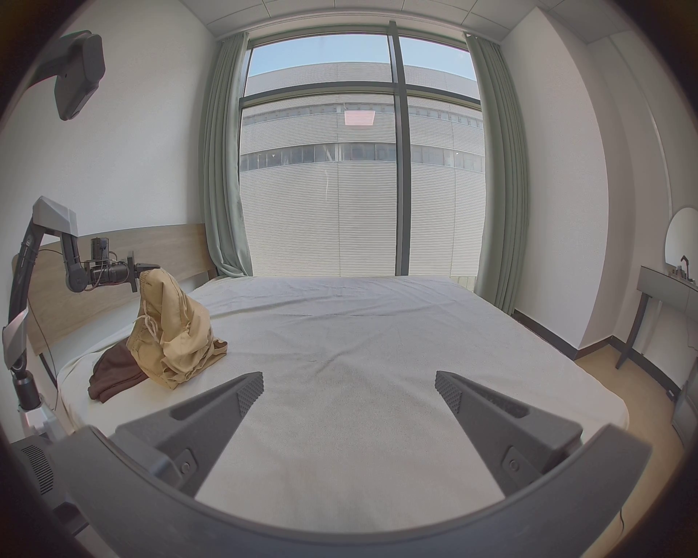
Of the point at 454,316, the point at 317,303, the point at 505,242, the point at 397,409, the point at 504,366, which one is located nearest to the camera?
the point at 397,409

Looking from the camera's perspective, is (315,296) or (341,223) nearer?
(315,296)

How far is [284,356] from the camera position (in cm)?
54.7

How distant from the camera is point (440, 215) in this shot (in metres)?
1.40

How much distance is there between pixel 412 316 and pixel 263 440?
0.70 m

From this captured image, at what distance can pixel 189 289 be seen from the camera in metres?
1.21

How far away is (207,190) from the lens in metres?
1.22

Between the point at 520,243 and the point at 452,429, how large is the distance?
174.0 centimetres

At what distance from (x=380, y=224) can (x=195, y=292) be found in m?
1.52

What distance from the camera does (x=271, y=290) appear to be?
1.15 m

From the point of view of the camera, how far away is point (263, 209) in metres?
1.47

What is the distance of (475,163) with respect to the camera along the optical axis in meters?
1.28

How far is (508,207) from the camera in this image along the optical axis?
1.21 meters

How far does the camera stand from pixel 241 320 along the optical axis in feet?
2.49

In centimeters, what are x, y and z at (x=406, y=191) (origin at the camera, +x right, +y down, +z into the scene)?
(44.7, -67.3, 133.6)

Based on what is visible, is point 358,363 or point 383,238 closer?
point 358,363

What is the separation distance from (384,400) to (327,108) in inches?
78.01

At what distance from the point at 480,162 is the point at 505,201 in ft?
1.36

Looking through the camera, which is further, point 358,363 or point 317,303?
point 317,303

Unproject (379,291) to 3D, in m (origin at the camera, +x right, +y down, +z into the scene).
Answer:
(0.185, 0.072, 1.130)

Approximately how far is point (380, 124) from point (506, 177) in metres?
1.16

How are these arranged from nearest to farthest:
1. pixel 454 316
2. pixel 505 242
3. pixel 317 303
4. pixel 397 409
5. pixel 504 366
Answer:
pixel 397 409
pixel 504 366
pixel 454 316
pixel 317 303
pixel 505 242

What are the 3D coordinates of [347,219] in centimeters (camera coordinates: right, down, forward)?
(-0.9, -49.7, 153.3)
